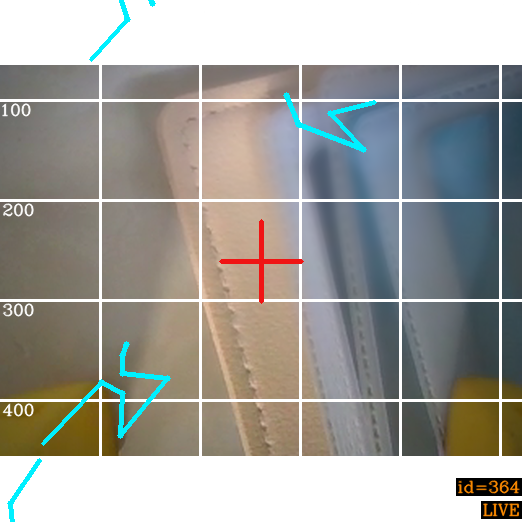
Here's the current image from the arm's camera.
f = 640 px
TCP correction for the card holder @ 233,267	7 millimetres to the left, 16 millimetres up
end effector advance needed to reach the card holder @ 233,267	13 millimetres
